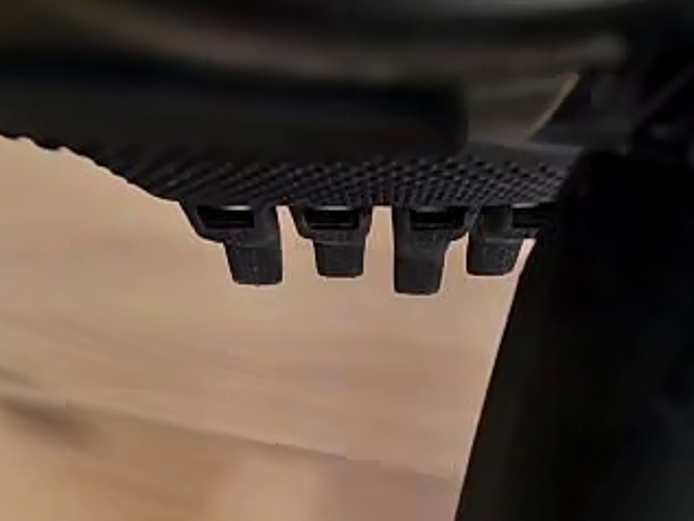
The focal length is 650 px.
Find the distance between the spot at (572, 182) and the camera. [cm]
About 5.6 cm
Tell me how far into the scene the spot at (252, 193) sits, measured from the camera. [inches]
About 3.8 in
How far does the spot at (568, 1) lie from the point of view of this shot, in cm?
About 4.6 cm
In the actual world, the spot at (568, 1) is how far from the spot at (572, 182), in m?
About 0.015 m
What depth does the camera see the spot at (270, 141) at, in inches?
About 2.4 in
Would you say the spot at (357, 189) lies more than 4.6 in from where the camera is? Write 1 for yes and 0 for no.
0
